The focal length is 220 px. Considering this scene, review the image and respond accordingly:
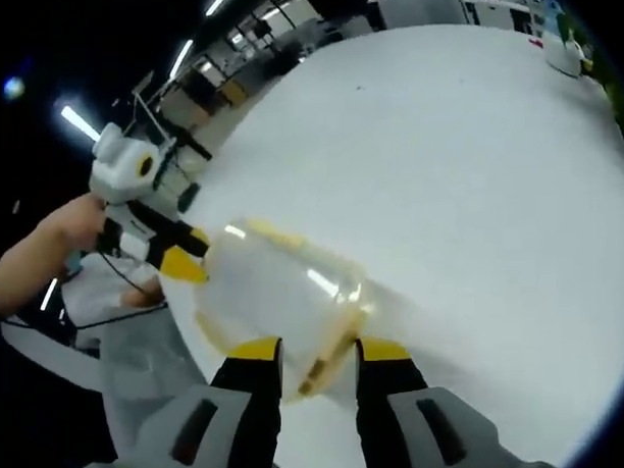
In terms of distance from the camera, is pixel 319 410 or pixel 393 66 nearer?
pixel 319 410

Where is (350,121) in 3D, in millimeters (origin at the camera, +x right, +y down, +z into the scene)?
(63, -188, 324)

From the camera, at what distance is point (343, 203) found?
0.251 meters

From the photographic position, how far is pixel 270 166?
0.385 meters

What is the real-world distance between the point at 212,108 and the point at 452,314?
17.722ft

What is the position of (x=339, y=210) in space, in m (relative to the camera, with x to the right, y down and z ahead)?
(0.031, -0.027, 0.249)

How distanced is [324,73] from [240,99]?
421.4cm

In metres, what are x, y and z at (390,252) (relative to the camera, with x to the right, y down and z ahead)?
(0.073, 0.017, 0.193)

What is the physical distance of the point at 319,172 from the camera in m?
0.300

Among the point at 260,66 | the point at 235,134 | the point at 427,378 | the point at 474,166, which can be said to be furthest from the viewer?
the point at 260,66

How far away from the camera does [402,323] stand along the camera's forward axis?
0.158 m

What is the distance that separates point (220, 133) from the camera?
11.168ft

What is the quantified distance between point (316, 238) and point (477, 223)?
6.83 inches

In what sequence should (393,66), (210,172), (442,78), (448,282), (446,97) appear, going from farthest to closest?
(210,172)
(393,66)
(442,78)
(446,97)
(448,282)

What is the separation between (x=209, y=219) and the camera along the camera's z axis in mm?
431

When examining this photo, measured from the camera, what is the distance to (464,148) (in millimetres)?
190

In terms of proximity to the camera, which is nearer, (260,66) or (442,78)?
(442,78)

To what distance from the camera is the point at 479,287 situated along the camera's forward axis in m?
0.133

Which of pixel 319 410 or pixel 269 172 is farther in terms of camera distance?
pixel 269 172

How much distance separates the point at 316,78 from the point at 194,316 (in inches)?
27.22

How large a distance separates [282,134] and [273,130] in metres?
0.059

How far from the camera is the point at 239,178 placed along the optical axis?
440 mm

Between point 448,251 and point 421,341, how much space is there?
80 millimetres
